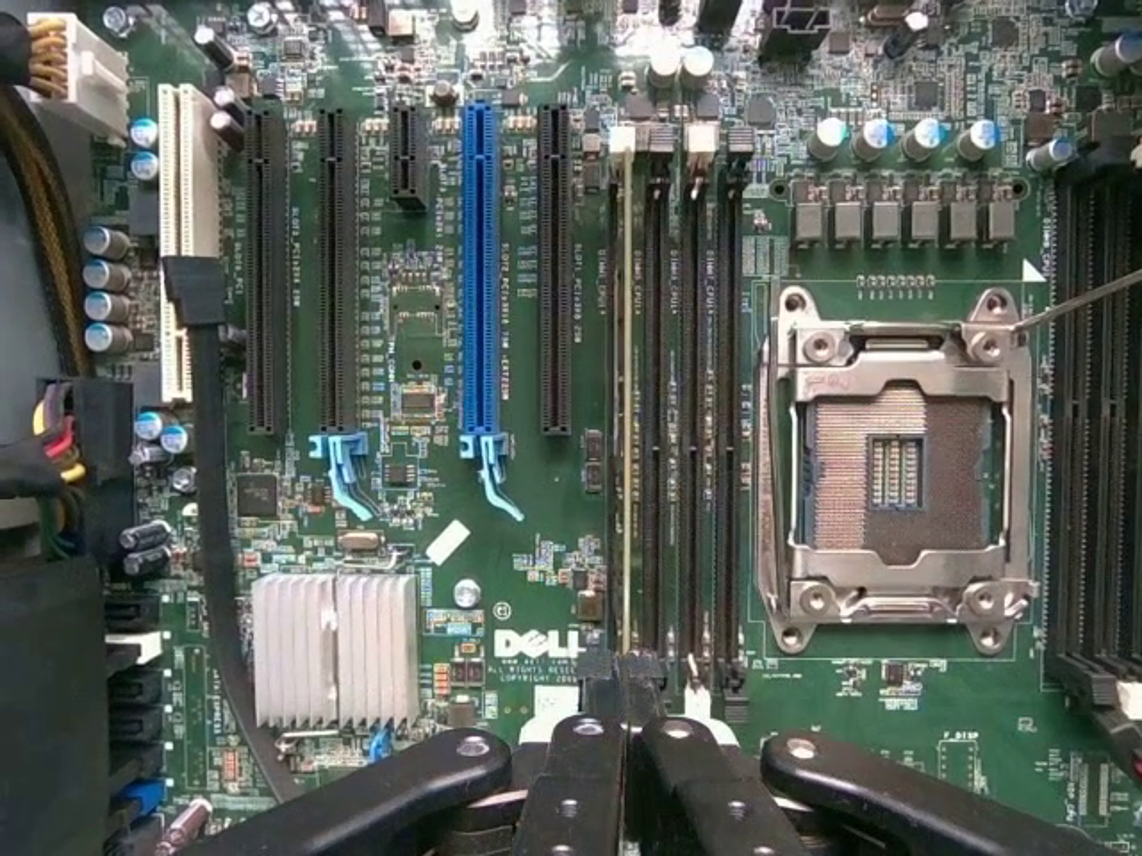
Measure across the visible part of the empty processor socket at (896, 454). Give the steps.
Actual span: about 8.3 cm
Opposite edges: (896, 321), (896, 623)
Span in the image = 623 - 321 = 302 px
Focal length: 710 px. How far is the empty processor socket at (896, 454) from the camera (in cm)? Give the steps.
Depth = focal length * actual span / span in the image = 710 * 8.3 / 302 = 19.5 cm
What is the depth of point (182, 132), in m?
0.19
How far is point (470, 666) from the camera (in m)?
0.20
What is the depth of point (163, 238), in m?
0.19
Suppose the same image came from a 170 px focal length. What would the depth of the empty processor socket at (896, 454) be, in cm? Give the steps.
Depth = focal length * actual span / span in the image = 170 * 8.3 / 302 = 4.7 cm
